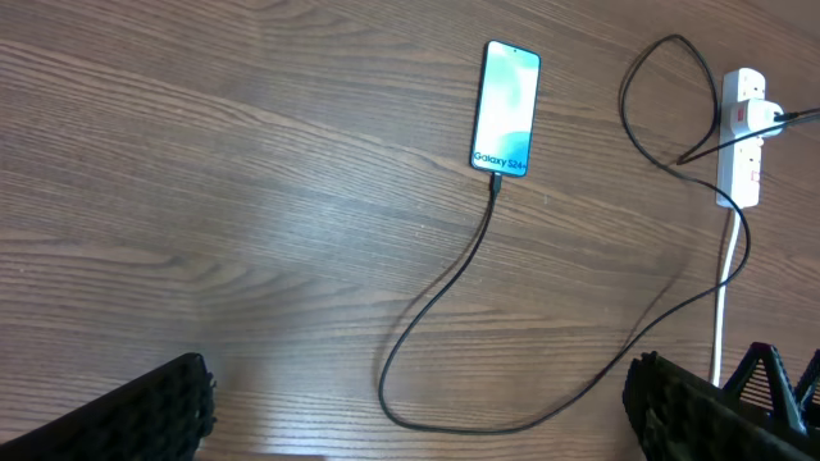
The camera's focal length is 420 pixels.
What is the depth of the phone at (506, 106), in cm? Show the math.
Physical size ≈ 15.5 cm
Endpoints: (498, 172), (514, 46)
Size in pixels = √((514 - 498)² + (172 - 46)²) = 127 px
Distance = focal length × physical size / size in pixels = 420 × 15.5 / 127 = 51.3 cm
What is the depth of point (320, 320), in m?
0.440
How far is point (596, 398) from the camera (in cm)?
55.5
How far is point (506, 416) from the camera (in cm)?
51.2
